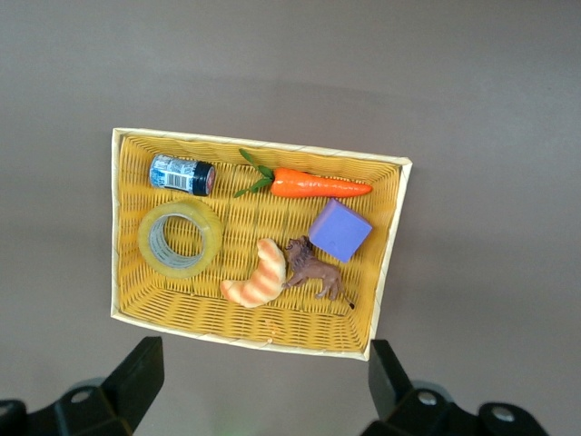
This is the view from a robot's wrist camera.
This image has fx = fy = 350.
how wide would u say the tape is -> Approximately 12 cm.
